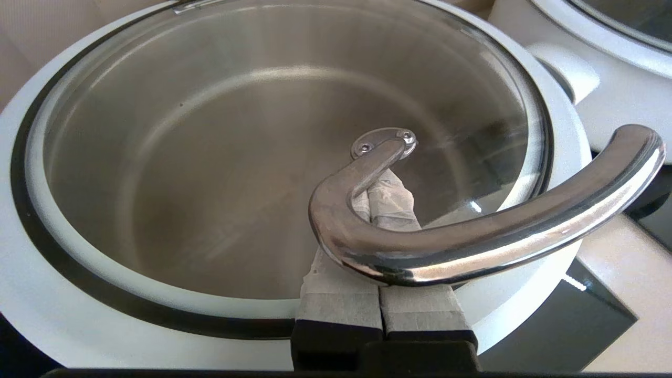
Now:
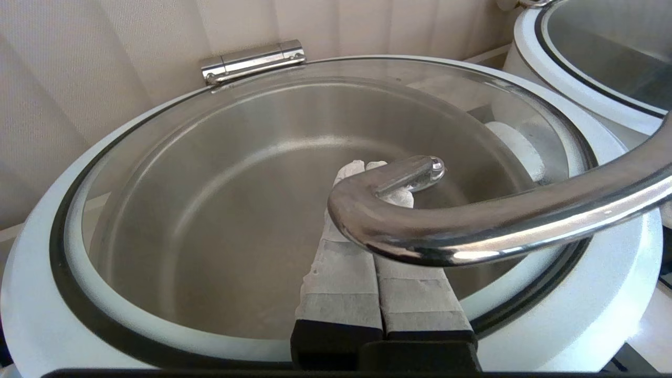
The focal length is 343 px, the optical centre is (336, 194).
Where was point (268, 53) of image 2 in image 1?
out of view
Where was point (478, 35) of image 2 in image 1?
out of view
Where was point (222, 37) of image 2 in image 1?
out of view
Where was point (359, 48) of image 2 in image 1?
out of view
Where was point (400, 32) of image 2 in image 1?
out of view
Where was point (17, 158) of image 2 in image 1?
out of view
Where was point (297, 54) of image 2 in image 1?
out of view
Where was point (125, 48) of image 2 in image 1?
out of view
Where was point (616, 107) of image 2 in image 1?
[616, 38]
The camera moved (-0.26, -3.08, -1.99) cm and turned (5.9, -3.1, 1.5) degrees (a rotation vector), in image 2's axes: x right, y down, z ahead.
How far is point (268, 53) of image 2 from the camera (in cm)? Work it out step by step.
In image 1: out of view, so can't triangulate
Depth by eye ≈ 37.5 cm
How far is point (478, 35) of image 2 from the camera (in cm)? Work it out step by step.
In image 1: out of view, so can't triangulate
Depth by eye ≈ 51.9 cm
